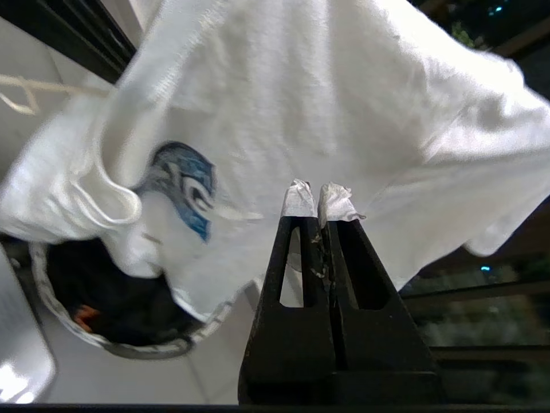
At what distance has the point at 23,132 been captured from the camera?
3.008 ft

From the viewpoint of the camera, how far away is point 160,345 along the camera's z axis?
23.31 inches

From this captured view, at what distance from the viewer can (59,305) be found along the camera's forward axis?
542 mm

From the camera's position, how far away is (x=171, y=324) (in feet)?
2.033

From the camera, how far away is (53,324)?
2.072ft

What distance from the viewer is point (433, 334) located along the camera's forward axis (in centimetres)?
83.5

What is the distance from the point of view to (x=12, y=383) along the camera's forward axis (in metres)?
0.535

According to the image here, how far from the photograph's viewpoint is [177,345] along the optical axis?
601 millimetres

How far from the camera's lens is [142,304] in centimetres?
60.8
